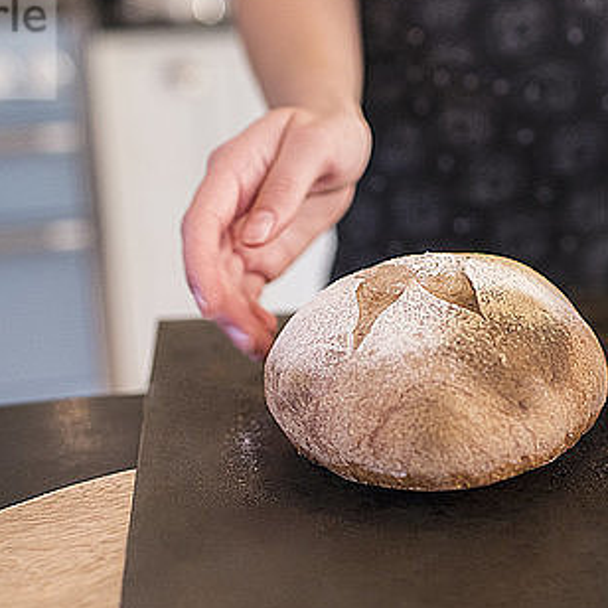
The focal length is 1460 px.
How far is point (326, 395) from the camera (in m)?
0.86
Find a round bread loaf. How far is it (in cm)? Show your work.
Pixel: (435, 372)
Endpoints: (265, 383), (605, 364)
Span in pixels = √((605 − 265)² + (383 − 364)²) = 341 px
Actual span ≈ 20.1 cm
Depth = focal length × actual span ÷ span in pixels = 1460 × 20.1 ÷ 341 = 86.1 cm
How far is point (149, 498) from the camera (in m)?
0.85
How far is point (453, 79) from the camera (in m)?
1.38
